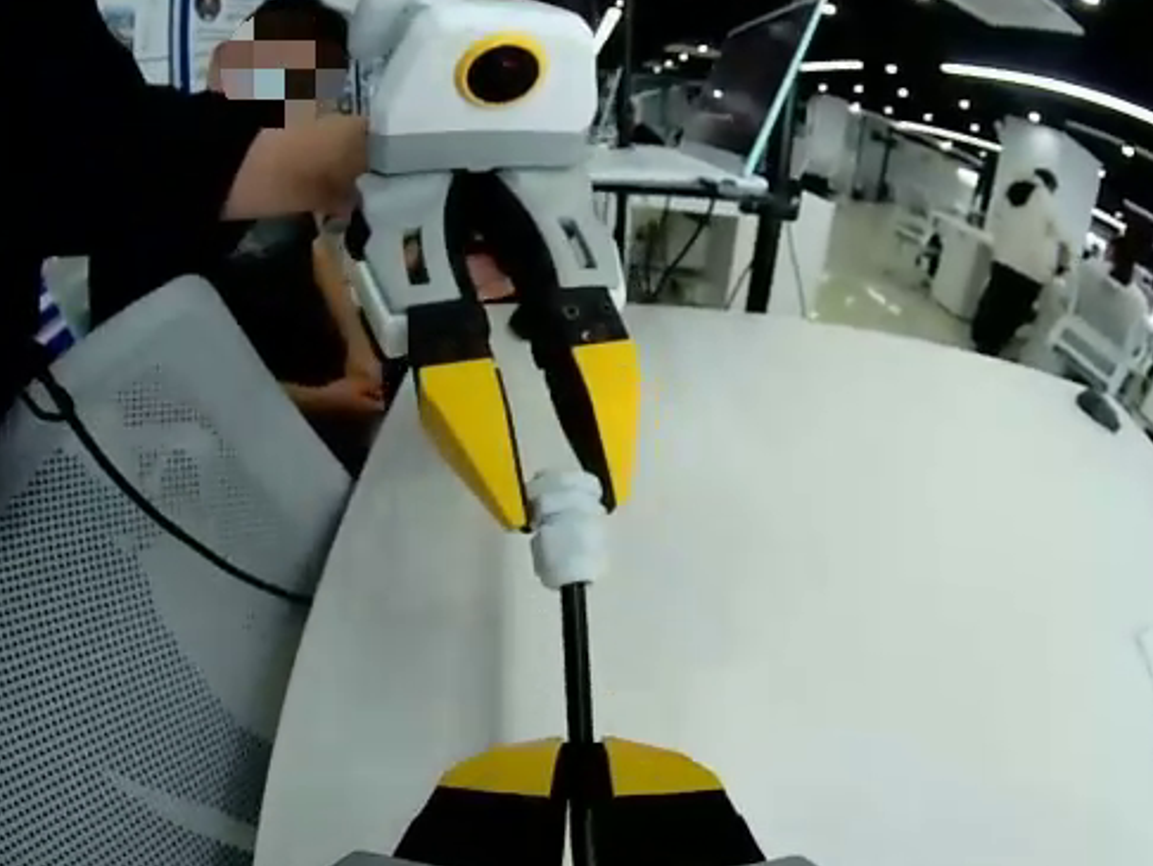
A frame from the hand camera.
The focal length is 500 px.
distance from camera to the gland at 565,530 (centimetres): 12.5
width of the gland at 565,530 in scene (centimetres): 1.8
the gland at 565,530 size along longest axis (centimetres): 2.9
